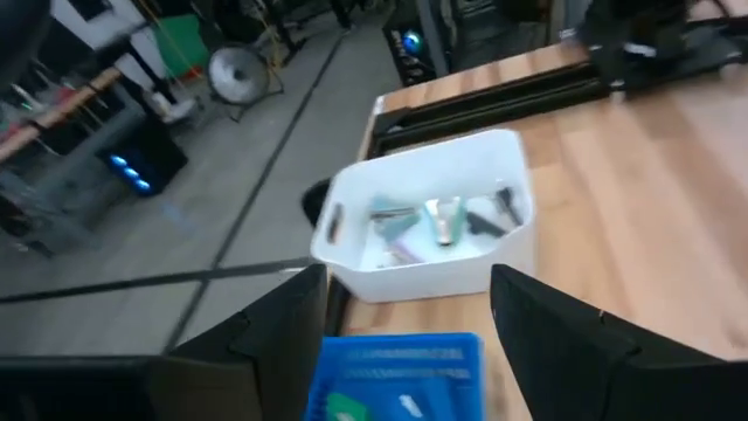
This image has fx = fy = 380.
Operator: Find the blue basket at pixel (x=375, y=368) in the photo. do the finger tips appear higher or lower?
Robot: The finger tips are higher in the photo.
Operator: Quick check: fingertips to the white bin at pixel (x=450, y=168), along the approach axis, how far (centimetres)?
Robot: About 29.9 cm.
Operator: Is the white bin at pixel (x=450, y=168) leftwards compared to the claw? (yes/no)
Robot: No
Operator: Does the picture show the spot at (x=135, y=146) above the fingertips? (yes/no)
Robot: Yes.
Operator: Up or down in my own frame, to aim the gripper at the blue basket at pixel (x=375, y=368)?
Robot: Move down.
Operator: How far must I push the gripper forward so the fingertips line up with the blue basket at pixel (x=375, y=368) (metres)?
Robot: 0.148 m from the fingertips.
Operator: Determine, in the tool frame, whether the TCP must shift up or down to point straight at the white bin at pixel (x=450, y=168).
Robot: Move down.
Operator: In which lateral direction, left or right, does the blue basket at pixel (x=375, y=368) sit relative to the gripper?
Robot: Hmm, left.
